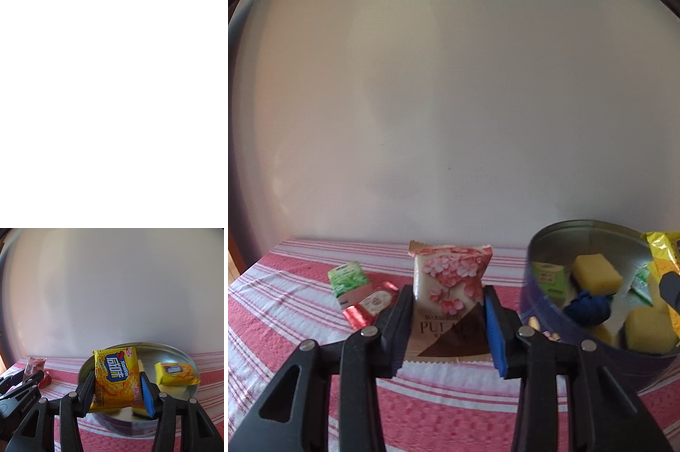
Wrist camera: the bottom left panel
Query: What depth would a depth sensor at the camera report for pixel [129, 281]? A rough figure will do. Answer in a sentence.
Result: Looking through the camera, pixel [129, 281] is about 0.31 m away.
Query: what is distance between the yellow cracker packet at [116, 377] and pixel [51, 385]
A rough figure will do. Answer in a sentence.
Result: The estimated distance from pixel [51, 385] to the yellow cracker packet at [116, 377] is 0.33 m.
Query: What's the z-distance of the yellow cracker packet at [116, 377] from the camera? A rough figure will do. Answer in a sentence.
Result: Relative to the camera, the yellow cracker packet at [116, 377] sits at a depth of 0.10 m.
